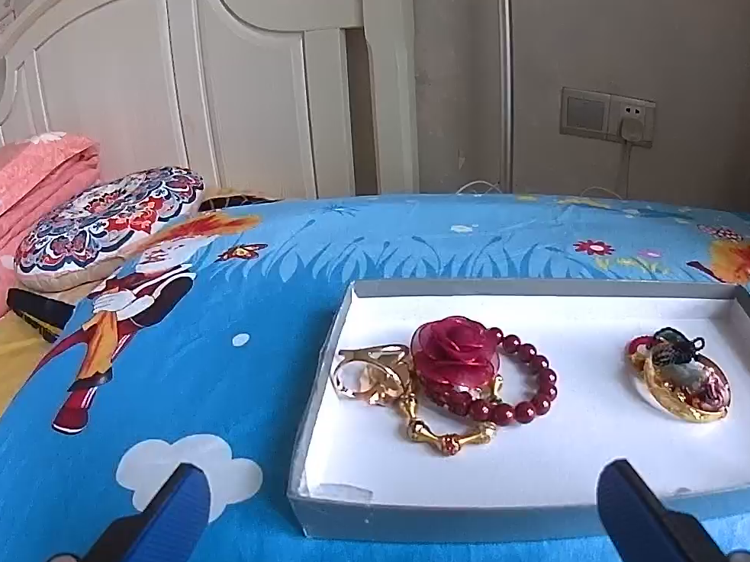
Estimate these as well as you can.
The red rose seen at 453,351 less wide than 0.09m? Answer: yes
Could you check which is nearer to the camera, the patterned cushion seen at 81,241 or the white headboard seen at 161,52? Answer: the patterned cushion
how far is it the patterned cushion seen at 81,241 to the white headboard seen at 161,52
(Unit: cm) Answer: 52.3cm
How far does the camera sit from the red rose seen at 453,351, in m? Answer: 0.242m
